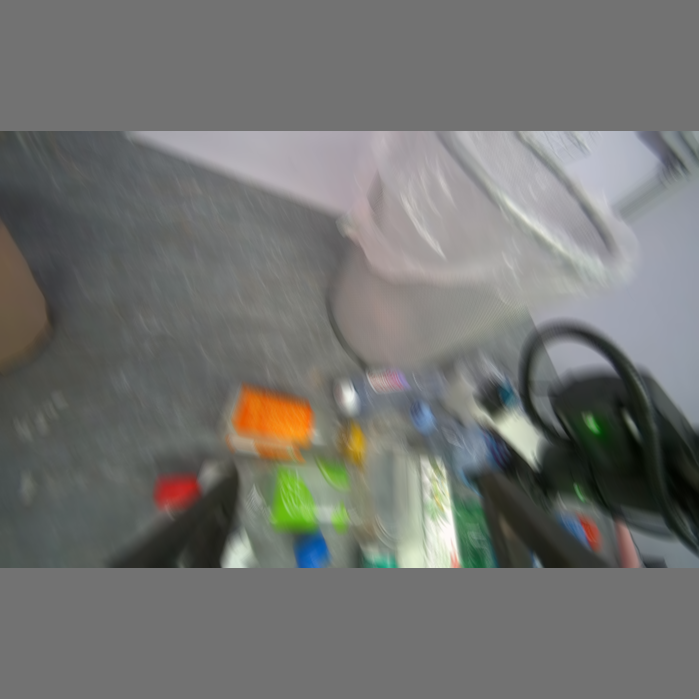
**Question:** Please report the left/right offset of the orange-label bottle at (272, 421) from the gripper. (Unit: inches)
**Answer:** For the orange-label bottle at (272, 421): 3.2 inches to the left.

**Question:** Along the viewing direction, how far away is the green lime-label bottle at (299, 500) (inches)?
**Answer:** I'd estimate 9.2 inches.

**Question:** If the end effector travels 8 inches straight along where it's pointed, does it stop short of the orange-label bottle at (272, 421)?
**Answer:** No

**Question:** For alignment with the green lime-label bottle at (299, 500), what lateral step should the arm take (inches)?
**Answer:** 2.0 inches to the left to line up with the green lime-label bottle at (299, 500).

